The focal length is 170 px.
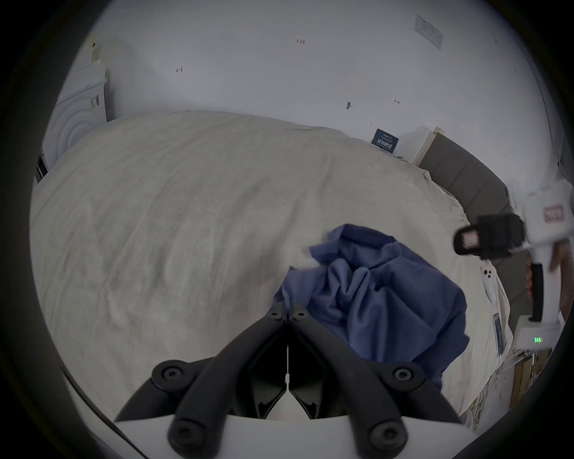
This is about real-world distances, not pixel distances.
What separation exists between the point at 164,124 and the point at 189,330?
0.742 m

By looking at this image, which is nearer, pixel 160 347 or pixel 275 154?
pixel 160 347

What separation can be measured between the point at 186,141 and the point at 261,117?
48.4 cm

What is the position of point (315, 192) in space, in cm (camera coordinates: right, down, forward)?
(5.5, -7.4, 32.2)

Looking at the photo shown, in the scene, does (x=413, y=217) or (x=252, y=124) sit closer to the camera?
(x=413, y=217)

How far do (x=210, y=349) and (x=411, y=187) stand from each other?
0.707 metres

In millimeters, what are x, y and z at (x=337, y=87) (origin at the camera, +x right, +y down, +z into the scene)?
(260, -749, 657)

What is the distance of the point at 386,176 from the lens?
0.501m

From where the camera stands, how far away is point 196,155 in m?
0.326

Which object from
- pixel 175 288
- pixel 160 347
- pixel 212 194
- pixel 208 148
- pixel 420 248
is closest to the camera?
pixel 160 347

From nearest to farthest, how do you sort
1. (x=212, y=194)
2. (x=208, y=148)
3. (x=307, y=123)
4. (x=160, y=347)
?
(x=160, y=347)
(x=212, y=194)
(x=208, y=148)
(x=307, y=123)

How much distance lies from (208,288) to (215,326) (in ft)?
0.140

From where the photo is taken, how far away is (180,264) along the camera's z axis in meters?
0.172

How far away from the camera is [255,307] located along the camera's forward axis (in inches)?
6.55

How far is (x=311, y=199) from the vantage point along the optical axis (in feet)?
0.995

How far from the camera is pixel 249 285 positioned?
181mm

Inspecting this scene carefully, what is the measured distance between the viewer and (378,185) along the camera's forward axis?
42.8cm

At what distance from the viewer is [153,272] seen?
0.155 metres

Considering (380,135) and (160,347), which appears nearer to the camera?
(160,347)

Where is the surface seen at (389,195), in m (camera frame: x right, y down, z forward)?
(0.283, -0.097, 0.410)

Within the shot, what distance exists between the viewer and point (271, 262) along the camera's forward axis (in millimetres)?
205

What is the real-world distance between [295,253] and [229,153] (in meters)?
0.294

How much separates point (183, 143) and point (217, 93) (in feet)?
1.998
